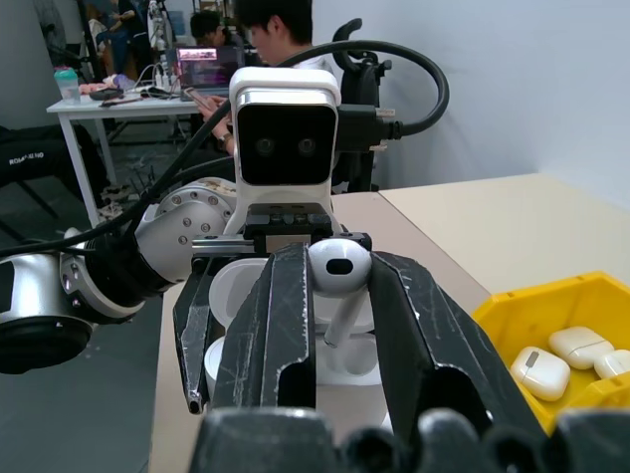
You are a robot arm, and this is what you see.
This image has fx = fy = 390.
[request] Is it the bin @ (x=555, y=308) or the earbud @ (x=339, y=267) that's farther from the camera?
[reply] bin
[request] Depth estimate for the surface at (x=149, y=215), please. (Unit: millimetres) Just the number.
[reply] 254
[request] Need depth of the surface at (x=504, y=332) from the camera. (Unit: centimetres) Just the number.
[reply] 36.0
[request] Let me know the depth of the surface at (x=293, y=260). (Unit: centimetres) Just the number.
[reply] 8.2
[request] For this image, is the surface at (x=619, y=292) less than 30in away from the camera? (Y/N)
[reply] Y
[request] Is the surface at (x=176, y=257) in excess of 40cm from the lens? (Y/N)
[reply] N
